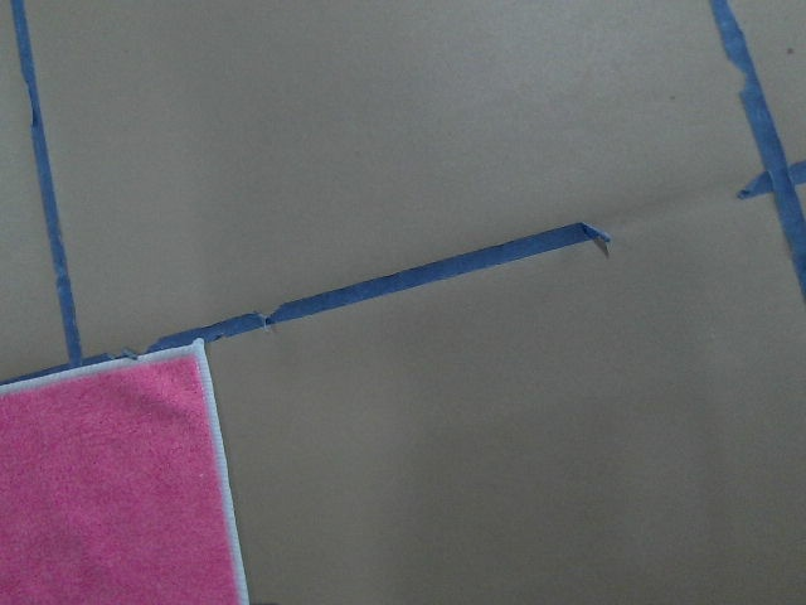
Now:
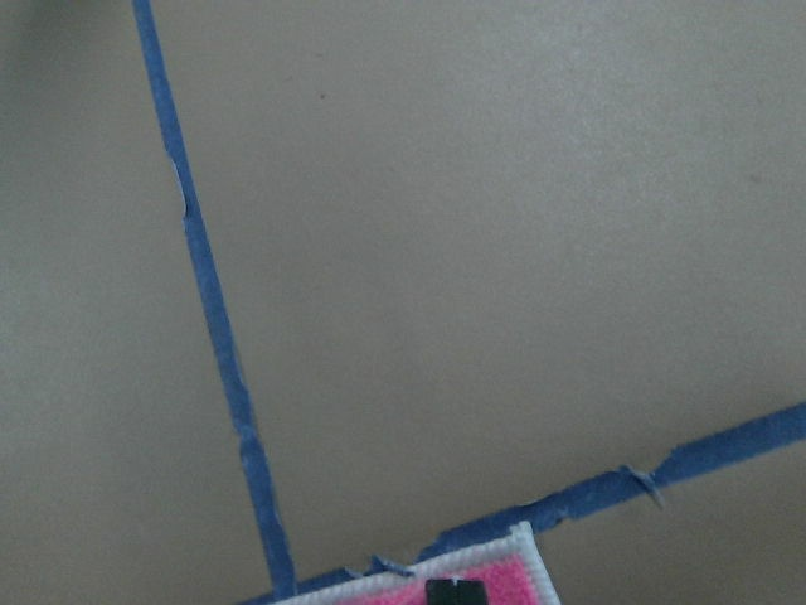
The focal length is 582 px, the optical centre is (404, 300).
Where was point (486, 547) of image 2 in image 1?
[178, 349]
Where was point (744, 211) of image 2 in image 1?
[349, 170]
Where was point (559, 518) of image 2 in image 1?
[219, 335]
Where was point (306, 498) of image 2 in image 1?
[91, 313]
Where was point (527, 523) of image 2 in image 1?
[200, 339]
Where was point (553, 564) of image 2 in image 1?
[212, 360]
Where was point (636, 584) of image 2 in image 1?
[250, 373]
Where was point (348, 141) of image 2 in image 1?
[138, 83]
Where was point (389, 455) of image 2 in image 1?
[138, 293]
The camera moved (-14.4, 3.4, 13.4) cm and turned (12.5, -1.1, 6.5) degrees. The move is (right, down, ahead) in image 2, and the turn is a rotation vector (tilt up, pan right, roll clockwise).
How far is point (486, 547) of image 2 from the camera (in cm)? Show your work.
Same point in image 1: (178, 349)
Lens distortion: small
Without the rotation = (178, 349) rotated by (-12.5, 1.1, -6.5) degrees = (195, 507)
Shift in x = 195 - 486 = -291 px
Pixels from centre = 195 - 404 = -209 px
Depth = (focal length × move right - pixels from centre × move ahead) / shift = (582 × (-14.4) - (-209) × 13.4) / (-291) = (-8380.8 - (-2800.6)) / (-291) = -5580.2 / (-291) = 19.2 cm
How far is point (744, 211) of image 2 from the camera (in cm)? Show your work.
Same point in image 1: (349, 170)
Lens distortion: small
Without the rotation = (349, 170) rotated by (-12.5, 1.1, -6.5) degrees = (355, 305)
Shift in x = 355 - 744 = -389 px
Pixels from centre = 355 - 404 = -49 px
Depth = (focal length × move right - pixels from centre × move ahead) / shift = (582 × (-14.4) - (-49) × 13.4) / (-389) = (-8380.8 - (-656.6)) / (-389) = -7724.2 / (-389) = 19.9 cm
